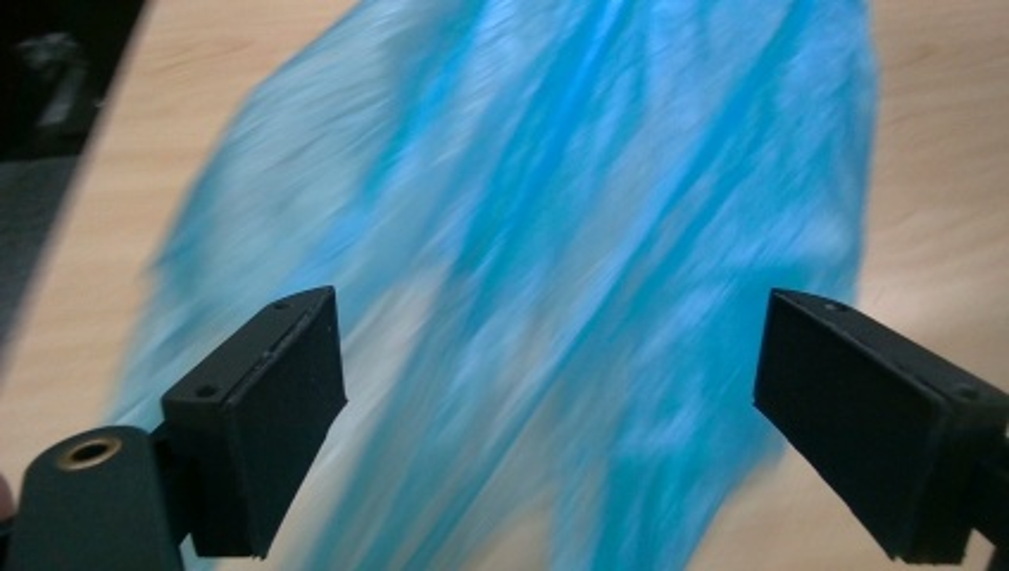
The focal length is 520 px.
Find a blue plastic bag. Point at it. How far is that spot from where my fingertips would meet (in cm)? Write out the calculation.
Where the fingertips would meet: pixel (547, 319), depth ≈ 11.4 cm
Blue plastic bag: pixel (560, 251), depth ≈ 18.5 cm
Ahead = object depth − fingertip depth = 18.5 − 11.4 = 7.1 cm
Right of the fingertips ≈ 1.1 cm
Down from the fingertips ≈ -2.0 cm
Straight-line distance = √(ahead² + right² + down²) = √(7.1² + 1.1² + (-2.0)²) = 7.5 cm
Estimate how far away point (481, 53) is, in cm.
23.9
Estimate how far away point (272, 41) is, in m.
0.255
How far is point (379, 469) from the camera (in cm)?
14.7
